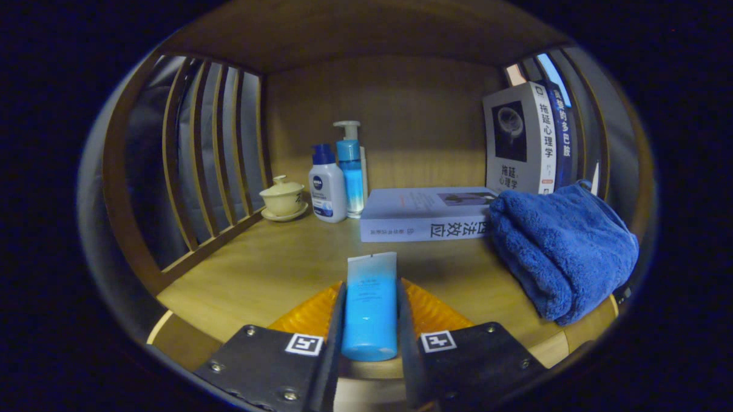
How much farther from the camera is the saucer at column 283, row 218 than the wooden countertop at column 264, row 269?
approx. 13 centimeters

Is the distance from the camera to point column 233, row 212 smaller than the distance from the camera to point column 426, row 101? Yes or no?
yes

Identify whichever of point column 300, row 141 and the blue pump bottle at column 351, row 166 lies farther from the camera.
point column 300, row 141

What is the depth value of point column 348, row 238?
approx. 26 centimeters

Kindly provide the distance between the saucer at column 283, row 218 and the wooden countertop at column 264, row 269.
approx. 14 centimeters

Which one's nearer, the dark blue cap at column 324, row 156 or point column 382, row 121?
the dark blue cap at column 324, row 156

